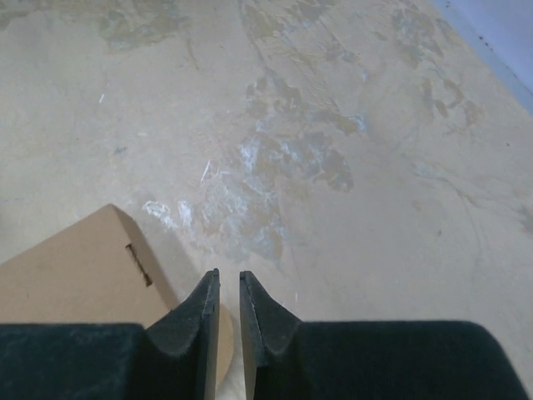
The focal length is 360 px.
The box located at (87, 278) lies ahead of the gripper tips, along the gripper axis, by 5.2 centimeters.
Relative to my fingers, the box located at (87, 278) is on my left.
